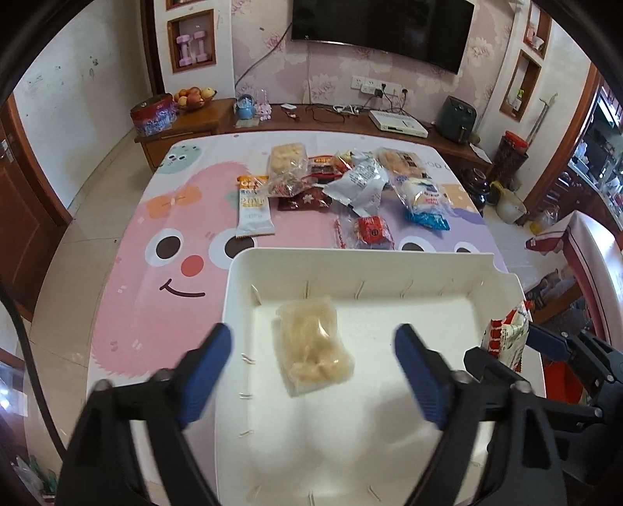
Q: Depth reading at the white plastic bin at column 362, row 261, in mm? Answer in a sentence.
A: The distance between the lens and the white plastic bin at column 362, row 261 is 225 mm.
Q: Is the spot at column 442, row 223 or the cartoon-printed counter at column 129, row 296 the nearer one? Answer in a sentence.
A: Between the spot at column 442, row 223 and the cartoon-printed counter at column 129, row 296, the one that comes first in depth is the cartoon-printed counter at column 129, row 296.
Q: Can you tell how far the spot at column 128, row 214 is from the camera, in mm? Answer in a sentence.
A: In camera coordinates, the spot at column 128, row 214 has a depth of 1200 mm.
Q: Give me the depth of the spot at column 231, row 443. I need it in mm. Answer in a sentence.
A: The spot at column 231, row 443 appears at a camera distance of 142 mm.
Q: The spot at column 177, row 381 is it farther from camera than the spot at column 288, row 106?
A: nope
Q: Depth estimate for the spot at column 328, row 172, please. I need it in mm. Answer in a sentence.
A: Looking through the camera, the spot at column 328, row 172 is about 376 mm away.
